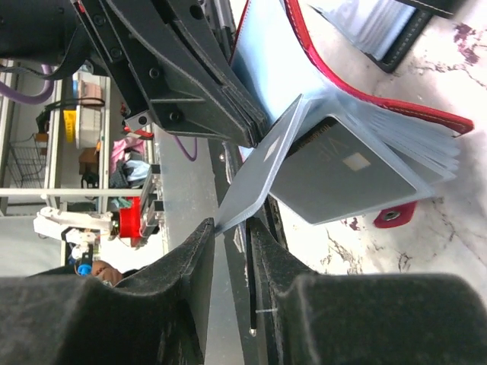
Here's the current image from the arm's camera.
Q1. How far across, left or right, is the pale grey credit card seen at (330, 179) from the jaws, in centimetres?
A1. To be in line with the pale grey credit card seen at (330, 179), the fingertips should slide 5.1cm right.

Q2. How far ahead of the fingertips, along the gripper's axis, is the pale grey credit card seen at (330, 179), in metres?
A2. Counting only the direction the gripper points, the pale grey credit card seen at (330, 179) is ahead of the jaw tips by 0.023m.

